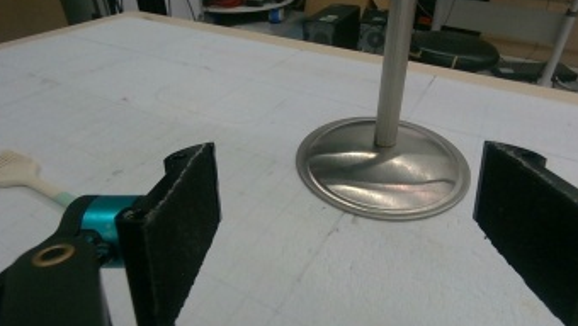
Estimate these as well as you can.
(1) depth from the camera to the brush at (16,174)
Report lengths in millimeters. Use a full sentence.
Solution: The range from the camera to the brush at (16,174) is 315 millimeters.
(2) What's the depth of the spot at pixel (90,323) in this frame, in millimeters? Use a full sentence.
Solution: The spot at pixel (90,323) appears at a camera distance of 48 millimeters.
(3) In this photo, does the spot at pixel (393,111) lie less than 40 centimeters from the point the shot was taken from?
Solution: Yes
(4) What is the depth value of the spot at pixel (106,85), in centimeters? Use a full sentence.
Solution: Measured from the camera, the spot at pixel (106,85) is 46.0 centimeters away.
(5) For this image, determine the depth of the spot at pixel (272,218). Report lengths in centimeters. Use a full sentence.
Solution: The spot at pixel (272,218) is at a depth of 26.7 centimeters.
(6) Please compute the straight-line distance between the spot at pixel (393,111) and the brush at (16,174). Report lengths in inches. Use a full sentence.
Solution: The segment joining the spot at pixel (393,111) and the brush at (16,174) has a length of 12.3 inches.
